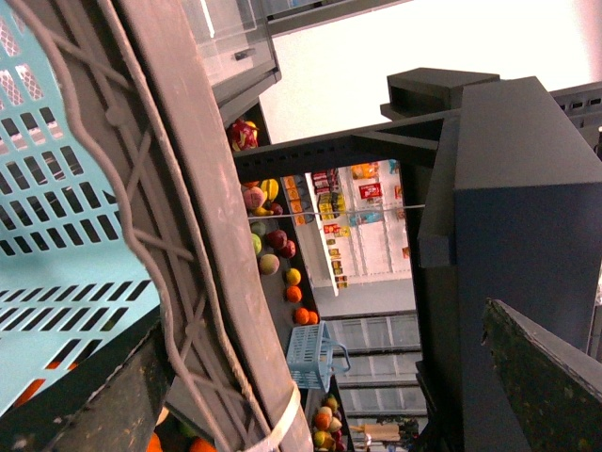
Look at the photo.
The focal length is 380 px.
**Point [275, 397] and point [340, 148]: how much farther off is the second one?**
59.2 cm

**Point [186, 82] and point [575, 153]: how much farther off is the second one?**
23.0 cm

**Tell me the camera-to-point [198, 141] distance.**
7.7 cm

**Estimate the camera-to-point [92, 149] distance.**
6.5 cm

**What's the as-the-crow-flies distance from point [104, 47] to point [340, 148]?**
65.1 cm

